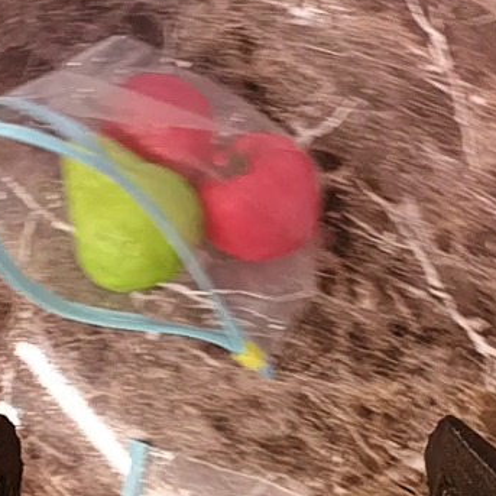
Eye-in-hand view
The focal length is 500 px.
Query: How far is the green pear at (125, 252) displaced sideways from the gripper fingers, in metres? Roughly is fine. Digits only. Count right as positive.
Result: -0.05
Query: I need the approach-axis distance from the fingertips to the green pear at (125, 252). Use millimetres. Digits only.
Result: 144
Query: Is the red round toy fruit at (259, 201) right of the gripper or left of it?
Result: right
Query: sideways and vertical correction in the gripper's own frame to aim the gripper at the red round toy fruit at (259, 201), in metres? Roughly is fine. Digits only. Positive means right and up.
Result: 0.02, -0.03
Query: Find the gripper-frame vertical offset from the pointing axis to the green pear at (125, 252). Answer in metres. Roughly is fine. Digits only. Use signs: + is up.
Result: -0.04
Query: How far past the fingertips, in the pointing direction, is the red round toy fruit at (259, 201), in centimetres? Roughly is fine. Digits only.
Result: 18
